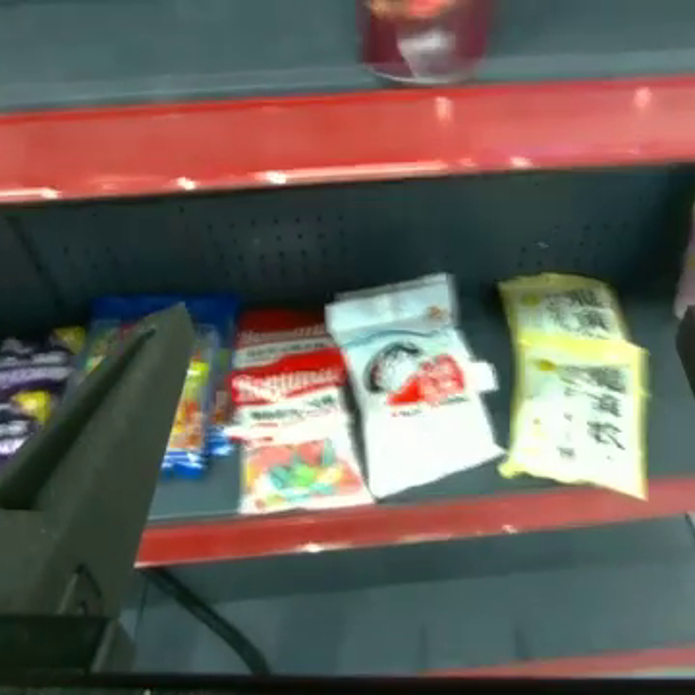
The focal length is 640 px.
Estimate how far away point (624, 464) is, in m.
0.619
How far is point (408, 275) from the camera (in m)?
0.787
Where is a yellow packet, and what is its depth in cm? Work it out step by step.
Pixel: (582, 383)
Endpoints: (516, 405), (644, 420)
Apparent span = sqrt((644 - 516)^2 + (420 - 405)^2) = 129 px
True span ≈ 13.1 cm
Depth = focal length * true span / apparent span = 640 * 13.1 / 129 = 65.0 cm
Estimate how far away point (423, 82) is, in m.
0.303
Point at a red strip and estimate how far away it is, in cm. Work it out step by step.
Pixel: (383, 134)
Endpoints: (383, 89), (388, 178)
Apparent span = sqrt((388 - 383)^2 + (178 - 89)^2) = 89 px
True span ≈ 4.2 cm
Depth = focal length * true span / apparent span = 640 * 4.2 / 89 = 30.2 cm
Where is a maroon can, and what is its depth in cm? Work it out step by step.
Pixel: (427, 35)
Endpoints: (363, 42), (485, 42)
Apparent span = 485 - 363 = 122 px
True span ≈ 5.8 cm
Depth = focal length * true span / apparent span = 640 * 5.8 / 122 = 30.4 cm
